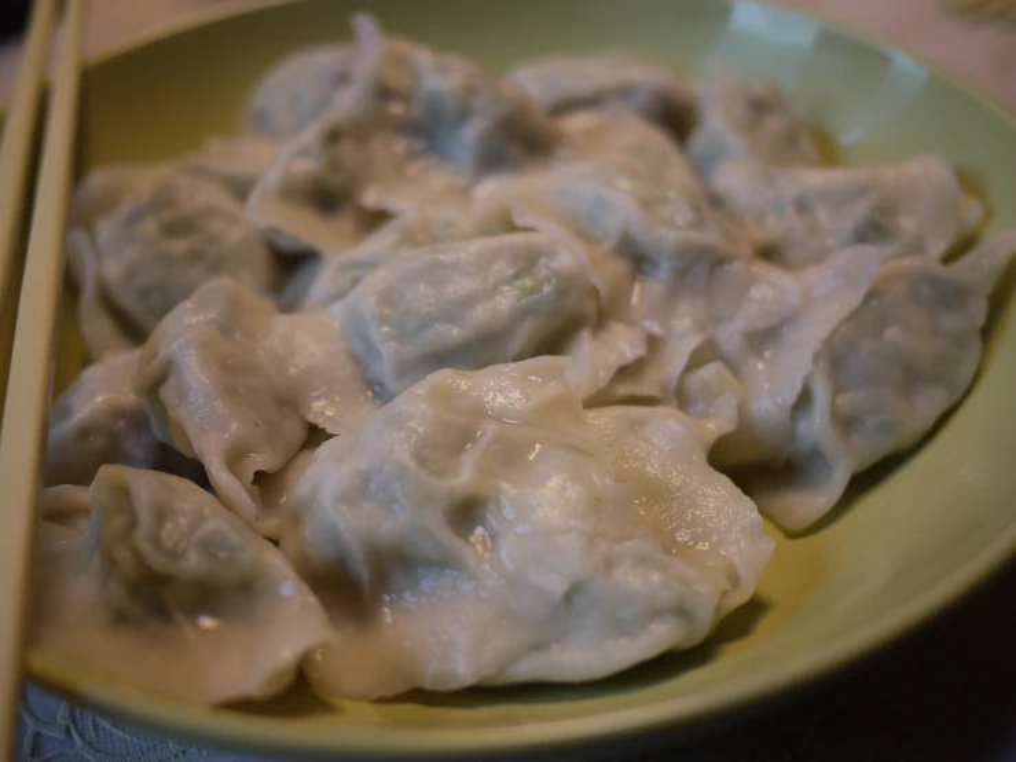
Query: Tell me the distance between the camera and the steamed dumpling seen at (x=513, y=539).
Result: 19.5cm.
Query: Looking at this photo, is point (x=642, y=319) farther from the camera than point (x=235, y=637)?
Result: Yes.
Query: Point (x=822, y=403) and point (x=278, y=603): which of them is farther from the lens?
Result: Point (x=822, y=403).
